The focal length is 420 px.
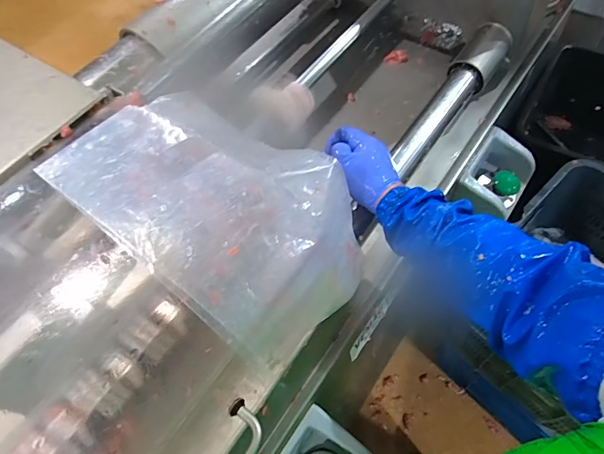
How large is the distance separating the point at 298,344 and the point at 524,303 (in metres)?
0.245

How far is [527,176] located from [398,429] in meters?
0.901

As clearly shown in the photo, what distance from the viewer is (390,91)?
2.640ft

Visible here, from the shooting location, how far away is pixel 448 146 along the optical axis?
2.394ft

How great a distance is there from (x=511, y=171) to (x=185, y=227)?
2.113ft

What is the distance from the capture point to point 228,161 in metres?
0.400

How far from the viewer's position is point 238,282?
0.371m

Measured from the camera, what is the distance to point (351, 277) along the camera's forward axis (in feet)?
1.643

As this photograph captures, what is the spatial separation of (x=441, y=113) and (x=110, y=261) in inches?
19.26

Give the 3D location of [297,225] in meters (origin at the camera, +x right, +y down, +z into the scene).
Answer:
(-0.002, -0.002, 0.393)

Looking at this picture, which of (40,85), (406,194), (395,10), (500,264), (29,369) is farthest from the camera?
(395,10)

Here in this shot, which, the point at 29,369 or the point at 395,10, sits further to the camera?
the point at 395,10

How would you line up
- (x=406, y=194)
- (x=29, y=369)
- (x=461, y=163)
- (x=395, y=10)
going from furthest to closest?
(x=395, y=10)
(x=461, y=163)
(x=406, y=194)
(x=29, y=369)

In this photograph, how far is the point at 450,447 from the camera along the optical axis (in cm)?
123.1

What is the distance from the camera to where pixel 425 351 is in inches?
53.75

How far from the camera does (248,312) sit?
0.373 meters

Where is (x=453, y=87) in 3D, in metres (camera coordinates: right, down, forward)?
(0.243, -0.223, 0.652)

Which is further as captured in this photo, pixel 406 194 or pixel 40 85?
pixel 40 85

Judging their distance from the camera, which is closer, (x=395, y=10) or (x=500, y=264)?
(x=500, y=264)

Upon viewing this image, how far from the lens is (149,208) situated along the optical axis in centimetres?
37.8

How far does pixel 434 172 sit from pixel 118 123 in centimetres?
48.3

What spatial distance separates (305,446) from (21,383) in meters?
0.380

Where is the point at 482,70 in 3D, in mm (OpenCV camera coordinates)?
(300, -259, 669)
